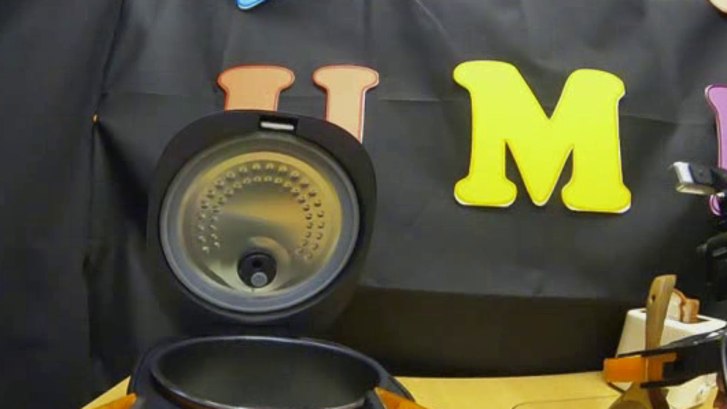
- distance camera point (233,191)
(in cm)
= 39.1
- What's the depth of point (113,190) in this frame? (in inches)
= 29.9
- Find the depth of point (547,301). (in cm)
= 70.8
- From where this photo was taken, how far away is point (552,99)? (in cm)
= 72.5
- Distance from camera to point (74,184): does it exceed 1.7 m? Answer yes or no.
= No
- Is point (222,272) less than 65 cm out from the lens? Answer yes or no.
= Yes
